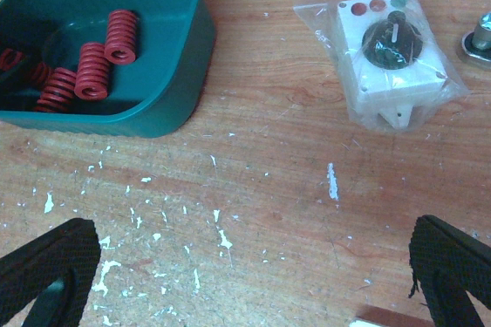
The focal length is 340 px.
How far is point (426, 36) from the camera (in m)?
0.228
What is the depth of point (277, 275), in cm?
22.8
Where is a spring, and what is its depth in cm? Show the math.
Position in the image: (92, 80)
Edges: (90, 99), (94, 42)
Size in the image = sqrt((94 - 90)**2 + (99 - 42)**2) = 57 px
Real size ~ 5.8 cm
Depth = focal length * real size / size in the image = 340 * 5.8 / 57 = 34.6 cm
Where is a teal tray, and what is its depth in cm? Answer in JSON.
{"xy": [57, 12], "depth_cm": 38.7}
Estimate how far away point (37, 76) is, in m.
0.340
